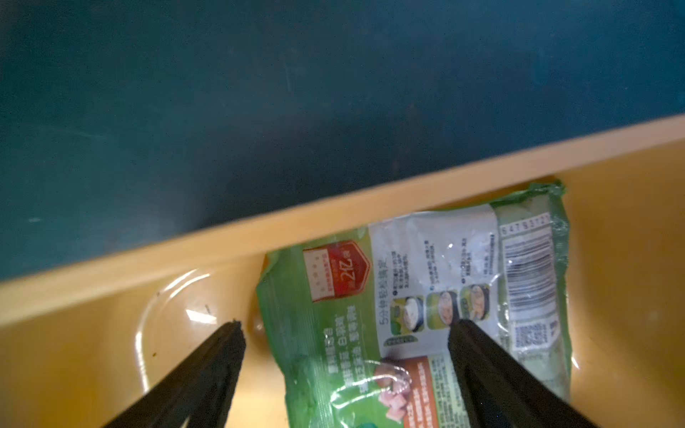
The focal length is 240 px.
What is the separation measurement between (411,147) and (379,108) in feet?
0.078

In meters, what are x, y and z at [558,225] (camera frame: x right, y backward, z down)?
(0.099, -0.109, 0.009)

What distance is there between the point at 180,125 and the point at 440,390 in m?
0.149

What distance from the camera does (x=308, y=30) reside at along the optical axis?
0.107 m

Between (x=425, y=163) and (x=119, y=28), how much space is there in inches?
5.44

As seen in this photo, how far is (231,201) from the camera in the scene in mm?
103

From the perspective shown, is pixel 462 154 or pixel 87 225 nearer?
pixel 87 225

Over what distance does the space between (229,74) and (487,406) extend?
15.0cm

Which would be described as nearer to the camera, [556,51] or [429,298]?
[429,298]

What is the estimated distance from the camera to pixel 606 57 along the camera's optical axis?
0.141 m

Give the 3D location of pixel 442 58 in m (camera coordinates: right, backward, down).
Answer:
(0.051, -0.121, -0.068)

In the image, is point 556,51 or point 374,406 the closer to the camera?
point 374,406

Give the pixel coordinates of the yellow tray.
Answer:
(333, 218)

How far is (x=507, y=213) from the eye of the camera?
0.103 m

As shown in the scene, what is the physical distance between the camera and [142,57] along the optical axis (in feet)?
0.311

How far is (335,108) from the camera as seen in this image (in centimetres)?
11.1

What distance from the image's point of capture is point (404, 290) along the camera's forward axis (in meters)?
0.098

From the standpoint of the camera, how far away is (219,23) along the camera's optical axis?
0.100 meters
